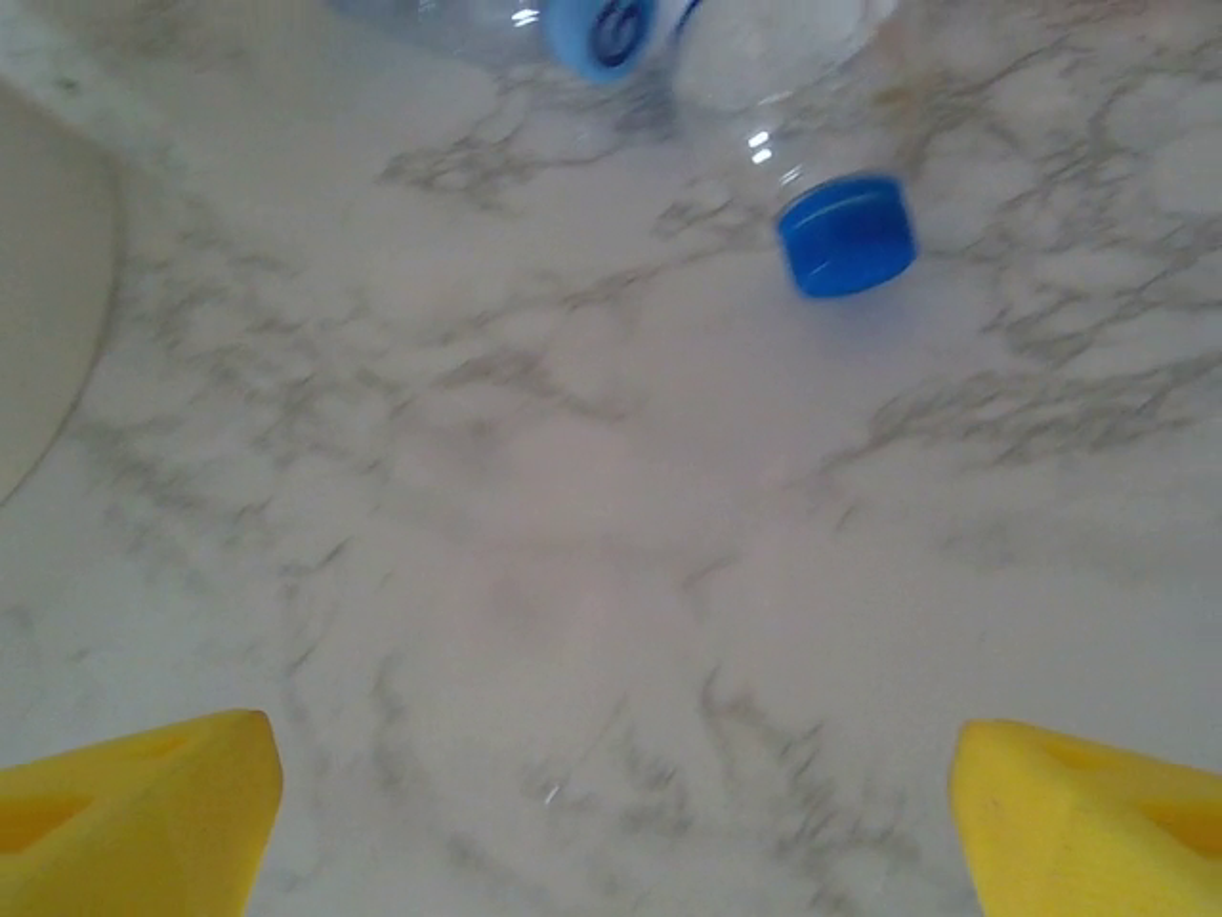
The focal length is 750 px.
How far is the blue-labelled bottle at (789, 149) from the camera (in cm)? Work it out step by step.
True span ≈ 6.2 cm
Endpoints: (694, 149), (913, 149)
Apparent span = 913 − 694 = 219 px
Distance from the camera = focal length × true span / apparent span = 750 × 6.2 / 219 = 21.2 cm
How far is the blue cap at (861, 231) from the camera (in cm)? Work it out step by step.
True span ≈ 2.8 cm
Endpoints: (787, 254), (907, 217)
Apparent span = √((907 − 787)² + (254 − 217)²) = 126 px
Distance from the camera = focal length × true span / apparent span = 750 × 2.8 / 126 = 16.7 cm
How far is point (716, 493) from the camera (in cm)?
19.9
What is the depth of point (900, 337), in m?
0.190
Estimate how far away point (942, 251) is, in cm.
19.1
